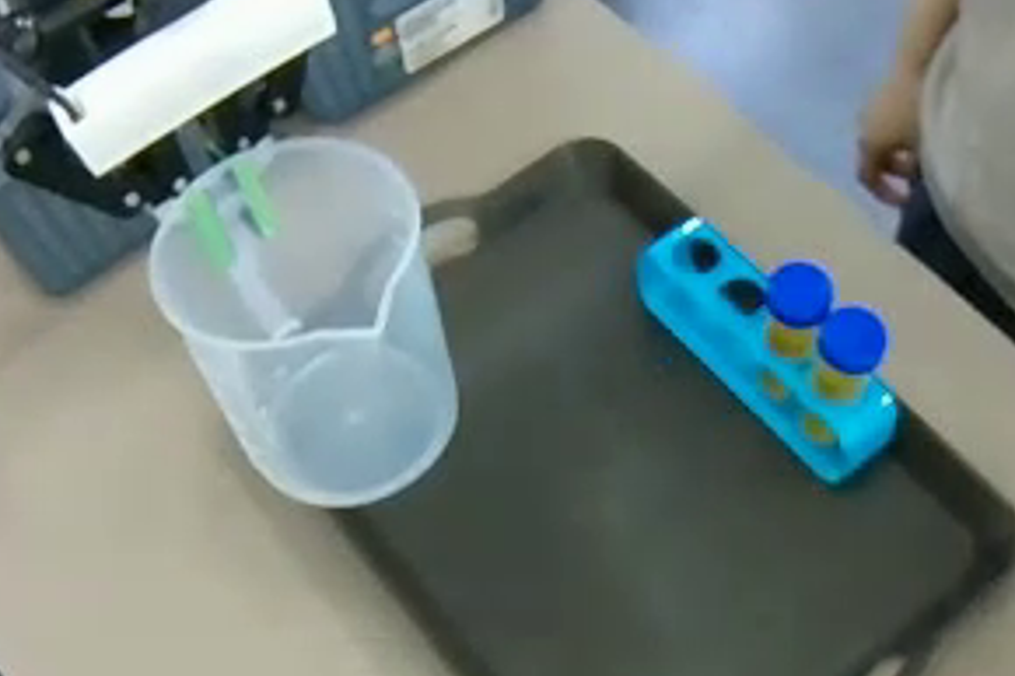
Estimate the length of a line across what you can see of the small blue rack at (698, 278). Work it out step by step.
True size ~ 17.5 cm
Opposite edges: (654, 240), (876, 454)
Size in pixels = sqrt((876 - 654)**2 + (454 - 240)**2) = 308 px
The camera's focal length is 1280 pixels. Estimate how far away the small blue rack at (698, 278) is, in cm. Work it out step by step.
Depth = focal length * true size / size in pixels = 1280 * 17.5 / 308 = 72.7 cm
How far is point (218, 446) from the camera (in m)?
0.76
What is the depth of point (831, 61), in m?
2.06
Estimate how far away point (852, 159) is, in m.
1.96
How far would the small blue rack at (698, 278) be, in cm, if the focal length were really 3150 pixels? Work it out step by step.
Depth = focal length * true size / size in pixels = 3150 * 17.5 / 308 = 179.0 cm
